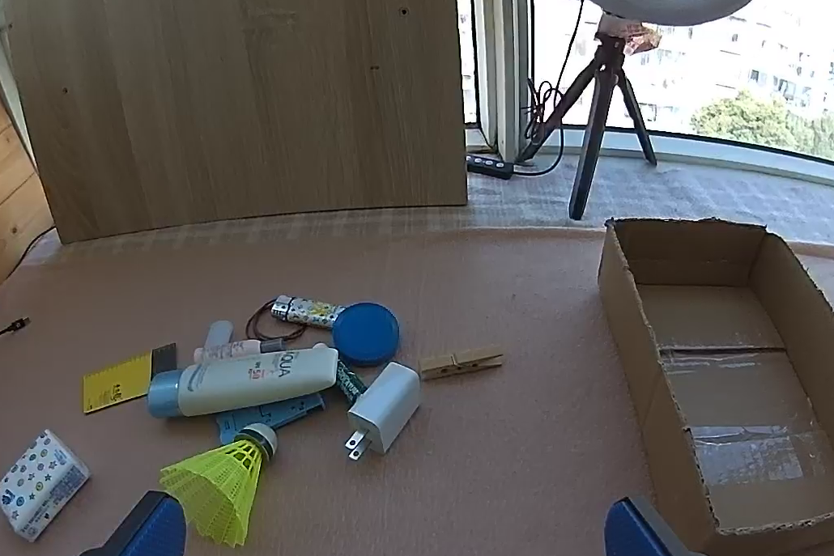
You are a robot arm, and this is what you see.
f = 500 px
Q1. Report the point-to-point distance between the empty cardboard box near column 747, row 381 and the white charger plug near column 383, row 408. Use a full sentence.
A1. The Euclidean distance from the empty cardboard box to the white charger plug measures 10.7 in.

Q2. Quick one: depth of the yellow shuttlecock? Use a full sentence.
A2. Seen from the camera, the yellow shuttlecock lies at a depth of 10.0 in.

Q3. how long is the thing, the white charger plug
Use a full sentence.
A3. In the real world, the longest dimension of the white charger plug is about 2.6 in.

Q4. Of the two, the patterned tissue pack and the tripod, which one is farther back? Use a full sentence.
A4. Of the two, the patterned tissue pack and the tripod, the farther is the tripod.

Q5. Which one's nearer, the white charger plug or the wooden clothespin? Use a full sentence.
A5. Between the white charger plug and the wooden clothespin, the lens is nearest to the white charger plug.

